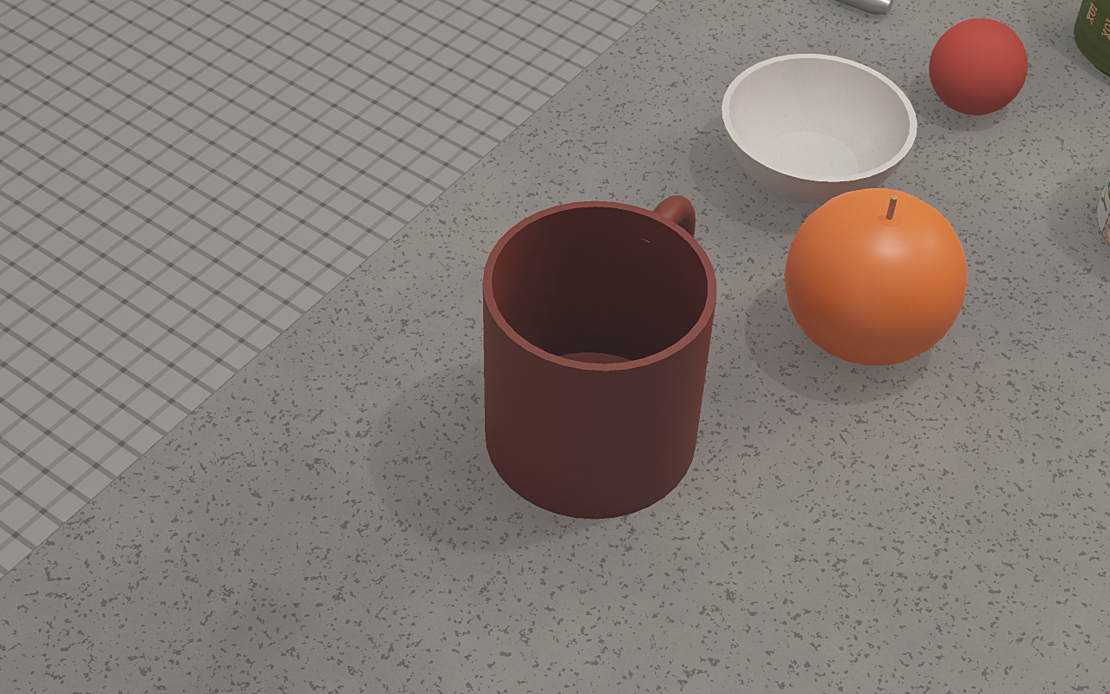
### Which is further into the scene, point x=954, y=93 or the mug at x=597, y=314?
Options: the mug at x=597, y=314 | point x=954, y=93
point x=954, y=93

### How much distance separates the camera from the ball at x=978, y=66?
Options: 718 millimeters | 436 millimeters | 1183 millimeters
718 millimeters

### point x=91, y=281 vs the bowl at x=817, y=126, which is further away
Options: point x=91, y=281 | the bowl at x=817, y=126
point x=91, y=281

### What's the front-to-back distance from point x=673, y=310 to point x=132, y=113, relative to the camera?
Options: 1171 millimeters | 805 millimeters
1171 millimeters

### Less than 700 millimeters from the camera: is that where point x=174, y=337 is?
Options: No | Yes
No

